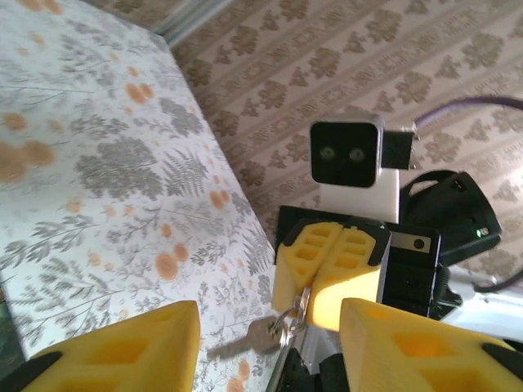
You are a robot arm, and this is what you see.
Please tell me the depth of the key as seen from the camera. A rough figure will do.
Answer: ~5 inches.
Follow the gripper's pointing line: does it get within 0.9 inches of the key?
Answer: No.
